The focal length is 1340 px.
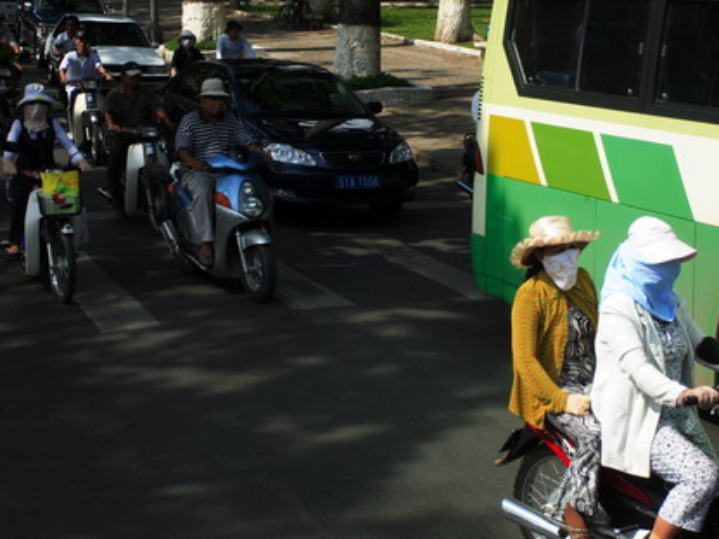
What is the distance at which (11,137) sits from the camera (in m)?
12.1

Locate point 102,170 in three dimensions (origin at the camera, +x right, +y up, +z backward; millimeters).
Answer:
(-3495, 1355, -18387)

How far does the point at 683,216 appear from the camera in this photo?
774cm

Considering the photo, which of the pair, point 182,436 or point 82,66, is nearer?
point 182,436

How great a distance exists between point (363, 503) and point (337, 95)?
373 inches

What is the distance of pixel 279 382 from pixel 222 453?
136cm

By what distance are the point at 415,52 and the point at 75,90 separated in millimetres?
13272

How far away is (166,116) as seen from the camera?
1498 cm

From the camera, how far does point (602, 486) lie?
548cm

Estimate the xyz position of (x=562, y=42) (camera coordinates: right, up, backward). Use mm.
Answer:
(1377, 1541, -9046)

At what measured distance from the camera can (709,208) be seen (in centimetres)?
754

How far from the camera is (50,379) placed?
29.4 feet

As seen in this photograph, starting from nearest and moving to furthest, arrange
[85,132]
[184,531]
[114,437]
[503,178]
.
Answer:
[184,531] → [114,437] → [503,178] → [85,132]

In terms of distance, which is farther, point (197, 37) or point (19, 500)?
point (197, 37)

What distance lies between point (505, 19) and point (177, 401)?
3.65m

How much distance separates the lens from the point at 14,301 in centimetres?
1122

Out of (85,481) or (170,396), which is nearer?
(85,481)

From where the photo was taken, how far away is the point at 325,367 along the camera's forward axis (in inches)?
360

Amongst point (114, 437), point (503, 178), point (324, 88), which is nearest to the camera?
point (114, 437)

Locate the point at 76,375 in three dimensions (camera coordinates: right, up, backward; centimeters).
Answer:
(-189, -71, -904)

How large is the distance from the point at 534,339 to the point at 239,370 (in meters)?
4.01

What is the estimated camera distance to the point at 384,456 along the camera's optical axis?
291 inches

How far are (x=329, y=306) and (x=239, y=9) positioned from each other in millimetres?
39153
